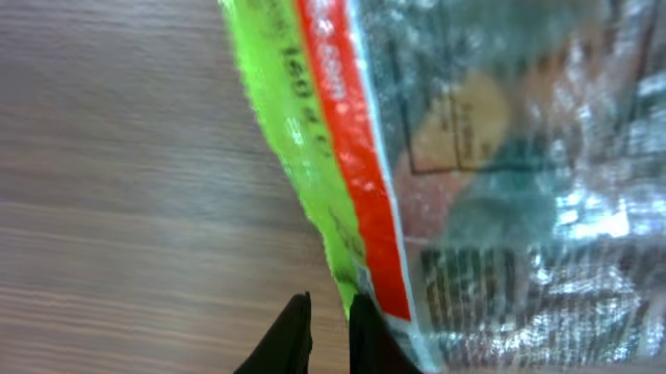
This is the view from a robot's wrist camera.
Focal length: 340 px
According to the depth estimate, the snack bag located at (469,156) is 7.9 centimetres from the camera.
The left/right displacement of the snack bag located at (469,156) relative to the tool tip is 3.3 centimetres right.
